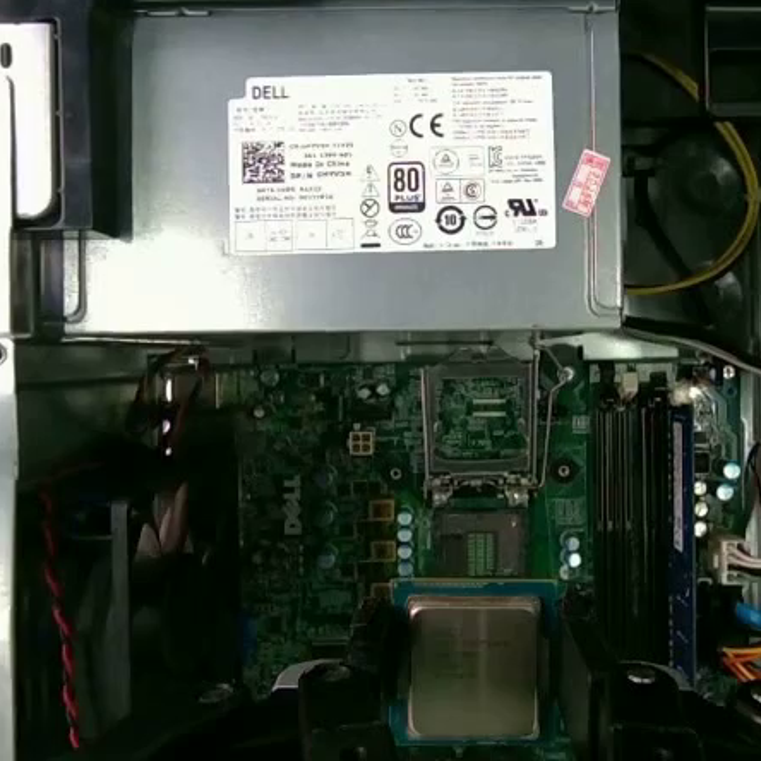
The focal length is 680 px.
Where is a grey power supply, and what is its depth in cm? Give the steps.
Position in the image: (369, 163)
Endpoints: (132, 167), (578, 161)
Span in the image = sqrt((578 - 132)^2 + (167 - 161)^2) = 446 px
Real span ≈ 10.6 cm
Distance from the camera = focal length * real span / span in the image = 680 * 10.6 / 446 = 16.2 cm
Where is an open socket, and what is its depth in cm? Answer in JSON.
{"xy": [479, 542], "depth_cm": 30.2}
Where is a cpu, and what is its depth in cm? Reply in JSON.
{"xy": [473, 667], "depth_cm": 14.9}
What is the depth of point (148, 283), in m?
0.162
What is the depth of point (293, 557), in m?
0.303
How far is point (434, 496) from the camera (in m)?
0.302
